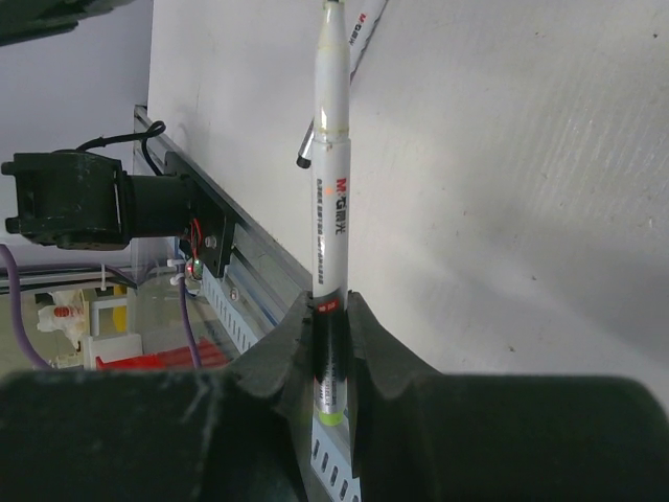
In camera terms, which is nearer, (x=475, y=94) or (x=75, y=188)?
(x=475, y=94)

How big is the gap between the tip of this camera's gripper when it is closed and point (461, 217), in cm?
6.6

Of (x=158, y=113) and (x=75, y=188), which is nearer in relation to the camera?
(x=75, y=188)

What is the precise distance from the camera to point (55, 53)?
0.549 m

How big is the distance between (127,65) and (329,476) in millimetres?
624

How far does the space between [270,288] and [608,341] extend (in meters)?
0.229

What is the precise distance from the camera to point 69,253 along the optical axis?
2.170ft

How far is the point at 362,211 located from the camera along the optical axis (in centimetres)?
21.9

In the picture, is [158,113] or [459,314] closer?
[459,314]

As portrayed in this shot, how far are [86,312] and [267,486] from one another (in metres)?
1.952

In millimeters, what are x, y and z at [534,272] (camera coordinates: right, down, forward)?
(71, 7, 146)

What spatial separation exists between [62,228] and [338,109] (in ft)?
1.048

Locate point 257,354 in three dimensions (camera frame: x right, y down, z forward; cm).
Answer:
(-1.7, 2.2, 8.9)

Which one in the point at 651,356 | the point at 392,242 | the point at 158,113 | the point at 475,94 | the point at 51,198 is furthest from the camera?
the point at 158,113

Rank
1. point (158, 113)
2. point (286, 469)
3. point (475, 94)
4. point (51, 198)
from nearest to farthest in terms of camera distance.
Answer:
point (286, 469)
point (475, 94)
point (51, 198)
point (158, 113)

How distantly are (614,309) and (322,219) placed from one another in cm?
9.6

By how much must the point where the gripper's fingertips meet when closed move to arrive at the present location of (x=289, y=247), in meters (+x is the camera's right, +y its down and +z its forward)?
(-0.031, -0.022, 0.131)

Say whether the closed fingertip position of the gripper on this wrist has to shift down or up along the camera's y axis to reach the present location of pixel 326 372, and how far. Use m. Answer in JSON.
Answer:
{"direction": "down", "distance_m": 0.019}

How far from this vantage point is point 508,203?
0.499 ft

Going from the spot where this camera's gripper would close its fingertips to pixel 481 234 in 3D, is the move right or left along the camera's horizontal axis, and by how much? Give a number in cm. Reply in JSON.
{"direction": "right", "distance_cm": 5.9}

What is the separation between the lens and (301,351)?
0.091m

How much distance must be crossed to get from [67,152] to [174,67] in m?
0.184

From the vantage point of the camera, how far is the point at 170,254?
517mm

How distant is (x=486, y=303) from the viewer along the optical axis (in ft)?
0.531

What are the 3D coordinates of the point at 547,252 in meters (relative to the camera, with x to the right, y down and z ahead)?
(0.074, 0.000, 0.142)

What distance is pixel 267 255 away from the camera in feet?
1.022

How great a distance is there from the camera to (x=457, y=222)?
0.560 ft
